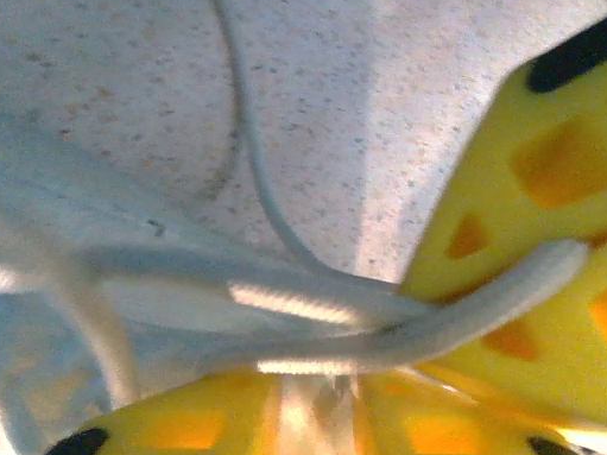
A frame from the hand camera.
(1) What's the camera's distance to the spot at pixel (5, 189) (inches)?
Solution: 3.8 in
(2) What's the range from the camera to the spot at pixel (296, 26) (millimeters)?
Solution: 179 mm
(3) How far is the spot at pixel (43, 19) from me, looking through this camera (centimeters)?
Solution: 12.3 cm
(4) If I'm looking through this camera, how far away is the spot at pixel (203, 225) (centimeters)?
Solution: 16.1 cm
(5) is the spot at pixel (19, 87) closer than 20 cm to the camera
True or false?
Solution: true
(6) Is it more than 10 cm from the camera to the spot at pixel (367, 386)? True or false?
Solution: false
